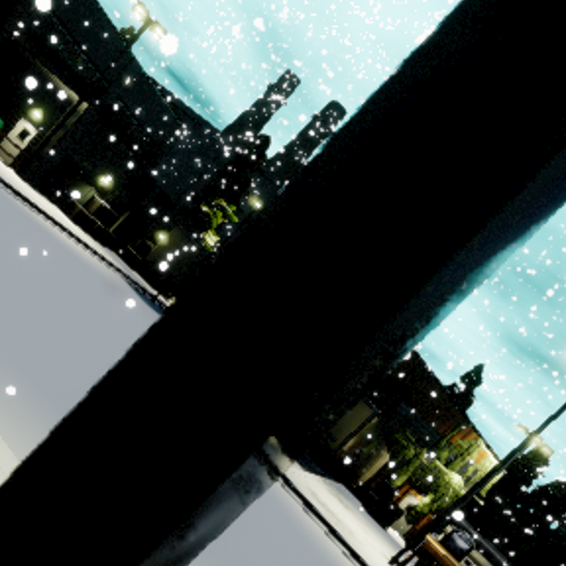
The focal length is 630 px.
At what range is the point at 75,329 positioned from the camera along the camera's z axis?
14296 millimetres

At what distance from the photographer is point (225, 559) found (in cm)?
945

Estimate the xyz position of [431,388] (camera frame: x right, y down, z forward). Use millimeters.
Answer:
(9358, 7192, 43664)

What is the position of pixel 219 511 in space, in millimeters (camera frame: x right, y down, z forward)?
(-70, 249, 656)

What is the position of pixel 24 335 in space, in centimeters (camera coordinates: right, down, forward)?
(-463, 91, 1058)

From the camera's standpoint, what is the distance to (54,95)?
32.6 meters

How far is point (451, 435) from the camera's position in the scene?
42263 mm

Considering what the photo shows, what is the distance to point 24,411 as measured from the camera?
7732 millimetres

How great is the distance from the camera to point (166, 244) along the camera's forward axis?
112ft

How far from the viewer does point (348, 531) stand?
21.4m

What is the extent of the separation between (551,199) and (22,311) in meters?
12.3

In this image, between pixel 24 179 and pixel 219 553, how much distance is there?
26540mm

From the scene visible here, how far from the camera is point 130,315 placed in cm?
2419

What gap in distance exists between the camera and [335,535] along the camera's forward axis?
1927cm
